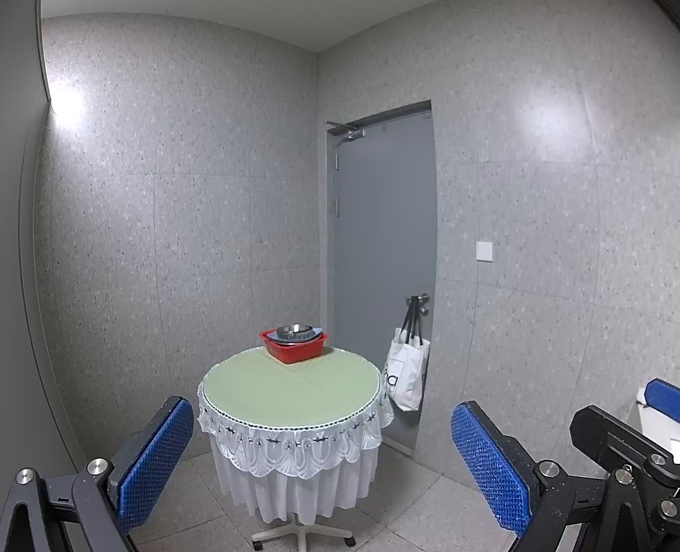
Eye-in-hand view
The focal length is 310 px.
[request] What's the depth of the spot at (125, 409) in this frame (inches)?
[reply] About 50.7 in from the camera.
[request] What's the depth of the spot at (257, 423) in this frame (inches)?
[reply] About 26.5 in from the camera.
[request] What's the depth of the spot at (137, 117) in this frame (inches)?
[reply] About 49.0 in from the camera.
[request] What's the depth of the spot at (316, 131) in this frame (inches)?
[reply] About 84.1 in from the camera.
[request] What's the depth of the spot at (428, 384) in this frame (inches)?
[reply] About 64.1 in from the camera.
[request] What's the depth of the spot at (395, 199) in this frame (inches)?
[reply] About 70.4 in from the camera.
